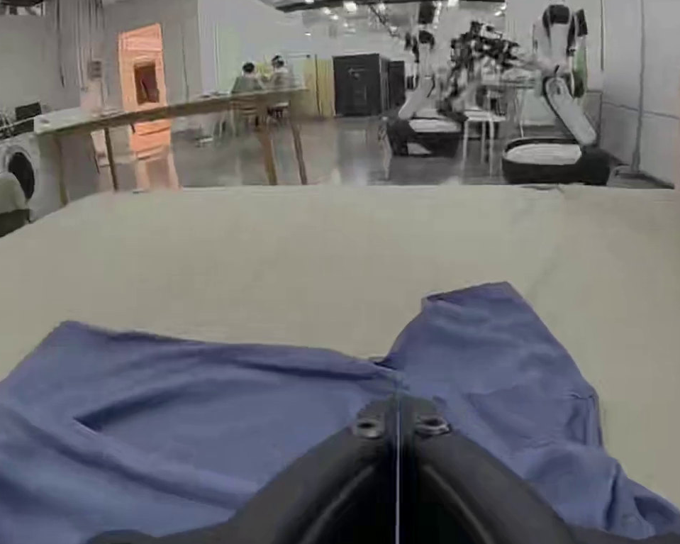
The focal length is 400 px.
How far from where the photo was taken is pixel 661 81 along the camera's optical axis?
205.2 centimetres

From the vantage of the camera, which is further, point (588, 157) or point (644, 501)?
point (588, 157)

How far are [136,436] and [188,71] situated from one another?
7.571m

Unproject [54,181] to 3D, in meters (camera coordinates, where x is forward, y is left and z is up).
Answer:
(2.297, 1.982, 0.548)

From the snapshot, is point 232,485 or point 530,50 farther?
point 530,50

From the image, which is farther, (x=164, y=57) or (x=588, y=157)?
(x=164, y=57)

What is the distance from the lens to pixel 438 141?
11.767 feet

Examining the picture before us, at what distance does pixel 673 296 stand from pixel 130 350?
705mm

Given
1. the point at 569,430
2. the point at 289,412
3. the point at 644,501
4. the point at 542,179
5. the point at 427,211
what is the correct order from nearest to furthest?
the point at 644,501 < the point at 569,430 < the point at 289,412 < the point at 427,211 < the point at 542,179

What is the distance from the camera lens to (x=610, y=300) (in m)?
0.445

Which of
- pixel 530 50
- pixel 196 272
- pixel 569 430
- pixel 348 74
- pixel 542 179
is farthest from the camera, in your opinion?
pixel 348 74

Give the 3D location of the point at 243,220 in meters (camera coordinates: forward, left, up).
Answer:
(0.900, 0.221, 0.113)

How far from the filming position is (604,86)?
2.959 meters

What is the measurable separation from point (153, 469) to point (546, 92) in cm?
263.7

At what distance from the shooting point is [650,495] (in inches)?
7.64

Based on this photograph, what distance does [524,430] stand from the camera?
0.283m

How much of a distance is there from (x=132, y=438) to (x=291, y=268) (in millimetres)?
372

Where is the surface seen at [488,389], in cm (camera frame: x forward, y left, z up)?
(33.4, -13.0, -10.7)

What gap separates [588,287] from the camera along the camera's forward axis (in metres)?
0.482

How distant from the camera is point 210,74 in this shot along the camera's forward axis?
659.9 centimetres

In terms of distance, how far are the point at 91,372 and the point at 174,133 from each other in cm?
769.7

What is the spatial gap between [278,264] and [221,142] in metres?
6.591

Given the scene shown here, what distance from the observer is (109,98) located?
6838mm
